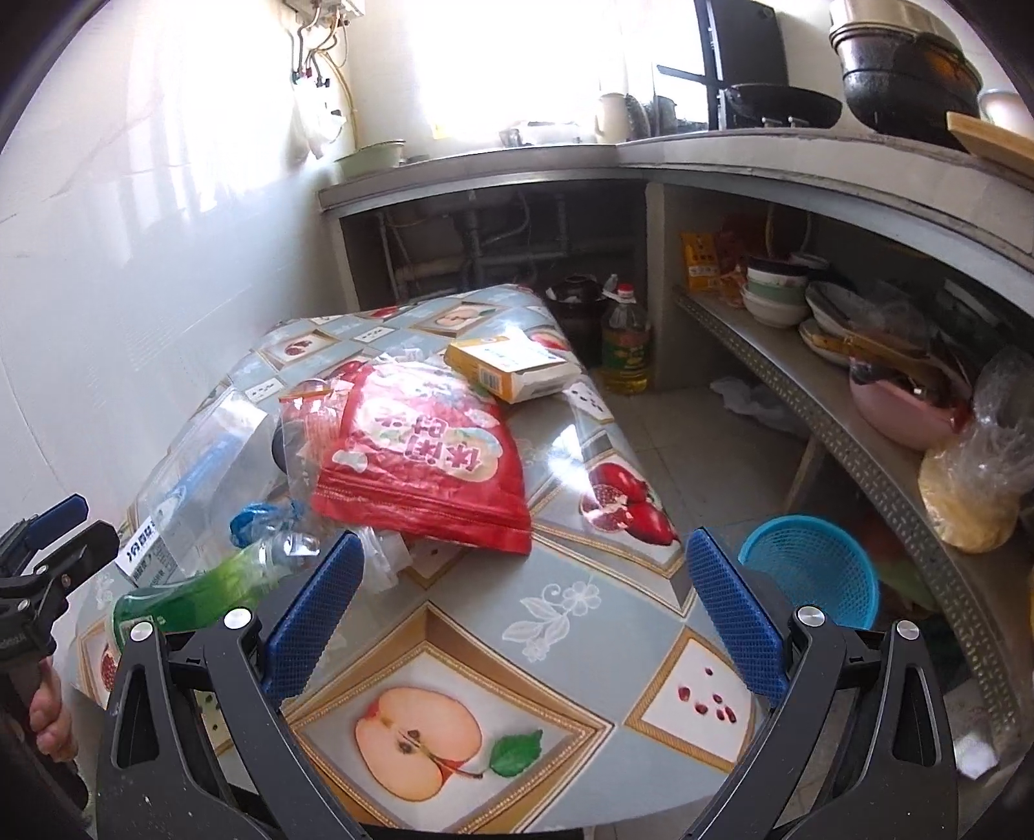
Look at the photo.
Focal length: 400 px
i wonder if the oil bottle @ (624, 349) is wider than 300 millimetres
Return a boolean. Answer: false
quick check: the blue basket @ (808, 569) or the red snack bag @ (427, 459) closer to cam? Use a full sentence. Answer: The blue basket @ (808, 569) and the red snack bag @ (427, 459) differ in depth, and the closer of them is the red snack bag.
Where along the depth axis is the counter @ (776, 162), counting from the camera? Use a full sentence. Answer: The camera is separated from the counter @ (776, 162) by 38 centimetres.
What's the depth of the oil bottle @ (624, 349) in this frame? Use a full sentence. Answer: Along the camera's viewing axis, the oil bottle @ (624, 349) is 115 centimetres out.
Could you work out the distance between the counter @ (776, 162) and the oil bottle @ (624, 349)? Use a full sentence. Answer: The oil bottle @ (624, 349) lies at a distance from the counter @ (776, 162) of about 79 centimetres.
